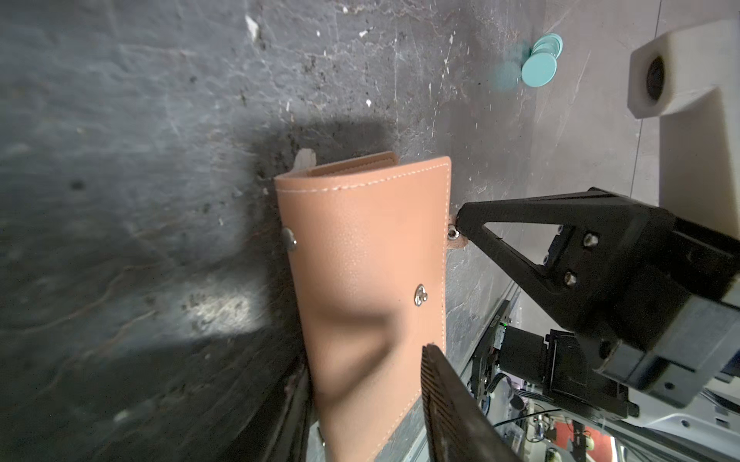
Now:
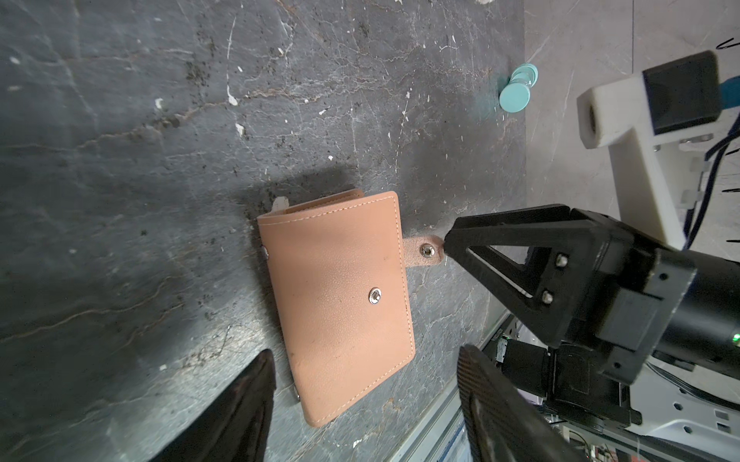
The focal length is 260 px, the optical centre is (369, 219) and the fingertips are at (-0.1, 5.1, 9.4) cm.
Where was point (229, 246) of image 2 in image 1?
[231, 218]
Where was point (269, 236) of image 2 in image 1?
[296, 209]
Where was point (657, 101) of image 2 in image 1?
out of view
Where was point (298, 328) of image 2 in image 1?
[330, 345]
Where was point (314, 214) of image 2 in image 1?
[359, 182]
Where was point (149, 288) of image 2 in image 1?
[91, 287]
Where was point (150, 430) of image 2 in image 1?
out of view
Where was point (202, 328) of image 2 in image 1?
[188, 346]
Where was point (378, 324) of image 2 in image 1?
[420, 331]
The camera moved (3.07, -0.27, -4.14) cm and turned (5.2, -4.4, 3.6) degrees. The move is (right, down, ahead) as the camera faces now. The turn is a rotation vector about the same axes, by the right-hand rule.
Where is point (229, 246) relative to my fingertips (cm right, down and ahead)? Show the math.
Same point in image 1: (231, 218)
Lens distortion: small
With the camera's turn undone = (231, 218) rotated by (-5.2, 4.4, -3.6) degrees = (256, 249)
Parallax in x = 256 − 229 = 27 px
Pixels from centre = 256 − 369 = -113 px
Depth = (focal length × move right − pixels from centre × move ahead) ÷ parallax = (260 × 3.07 − (-113) × (-4.14)) ÷ 27 = (798.2 − 467.82) ÷ 27 = 330.38 ÷ 27 = 12.2 cm
Right of the camera = (x − centre x) × depth ÷ focal length = (229 − 369) × 12.2 ÷ 260 = -6.6 cm
Down from the camera = (y − centre y) × depth ÷ focal length = (246 − 219) × 12.2 ÷ 260 = 1.3 cm
Offset = (right, down, depth) − fingertips = (-6.6, 1.3, 12.2) − (-0.1, 5.1, 9.4) = (-6.5, -3.8, 2.8) cm
Between the fingers? no
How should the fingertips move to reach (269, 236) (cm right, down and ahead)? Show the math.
Same point in image 1: (296, 209)
Lens distortion: small
With the camera's turn undone = (296, 209) rotated by (-5.2, 4.4, -3.6) degrees = (317, 236)
Parallax in x = 317 − 269 = 48 px
Pixels from centre = 317 − 369 = -52 px
Depth = (focal length × move right − pixels from centre × move ahead) ÷ parallax = (260 × 3.07 − (-52) × (-4.14)) ÷ 48 = (798.2 − 215.28) ÷ 48 = 582.92 ÷ 48 = 12.1 cm
Right of the camera = (x − centre x) × depth ÷ focal length = (269 − 369) × 12.1 ÷ 260 = -4.7 cm
Down from the camera = (y − centre y) × depth ÷ focal length = (236 − 219) × 12.1 ÷ 260 = 0.8 cm
Offset = (right, down, depth) − fingertips = (-4.7, 0.8, 12.1) − (-0.1, 5.1, 9.4) = (-4.6, -4.3, 2.7) cm
Between the fingers? no
